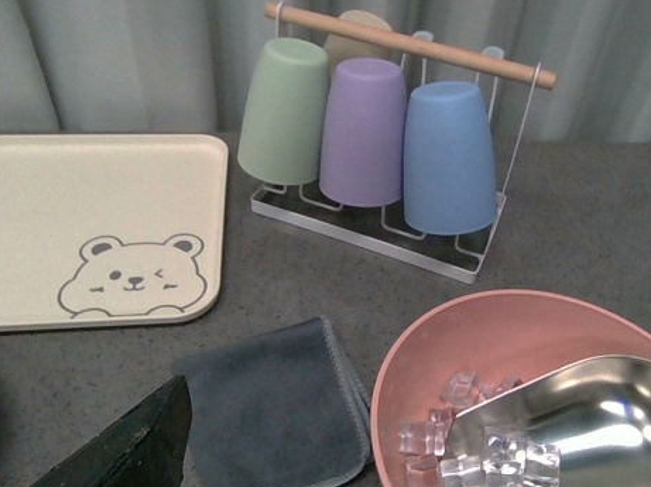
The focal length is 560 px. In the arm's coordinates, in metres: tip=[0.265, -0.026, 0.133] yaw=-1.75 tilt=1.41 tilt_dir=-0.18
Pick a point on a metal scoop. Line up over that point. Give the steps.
Metal scoop: pixel (578, 435)
Spot straight below the gripper: below the picture
Error right in the picture ≈ 0.125 m
Error up in the picture ≈ 0.124 m
Picture right, in the arm's axes = (cos(yaw), sin(yaw)) = (cos(-1.75), sin(-1.75)) = (-0.178, -0.984)
Picture up, in the arm's axes = (-sin(yaw), cos(yaw)) = (0.984, -0.178)
Move = error right × picture right + error up × picture up = 0.125 × (-0.178, -0.984) + 0.124 × (0.984, -0.178) = (0.100, -0.145) m
New position = tip + move = (0.265, -0.026) + (0.100, -0.145) = (0.365, -0.171) m
Length of the move = √(0.100² + (-0.145)²) = 0.176 m
Lined up before the move (within 0.02 m)? 0.176 ≥ 0.02, so no
